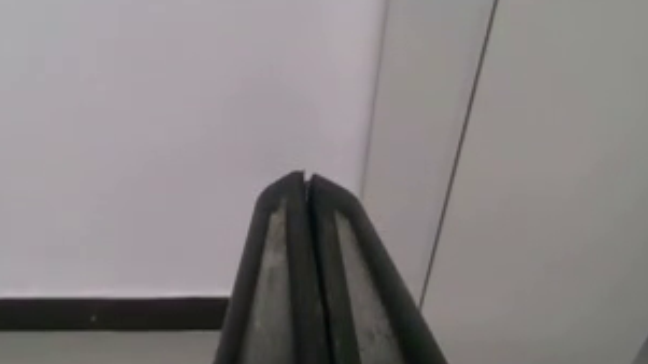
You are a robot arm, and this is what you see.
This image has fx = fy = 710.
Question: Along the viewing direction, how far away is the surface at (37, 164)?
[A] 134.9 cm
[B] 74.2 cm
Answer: B

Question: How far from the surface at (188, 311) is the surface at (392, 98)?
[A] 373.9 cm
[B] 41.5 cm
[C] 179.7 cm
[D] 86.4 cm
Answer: B

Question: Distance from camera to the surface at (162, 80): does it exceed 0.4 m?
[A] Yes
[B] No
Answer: A

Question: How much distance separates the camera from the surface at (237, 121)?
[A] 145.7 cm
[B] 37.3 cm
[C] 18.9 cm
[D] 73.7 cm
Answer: D

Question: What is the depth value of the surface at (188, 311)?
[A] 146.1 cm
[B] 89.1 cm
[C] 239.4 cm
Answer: B

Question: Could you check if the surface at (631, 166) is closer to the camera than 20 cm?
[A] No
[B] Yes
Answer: A

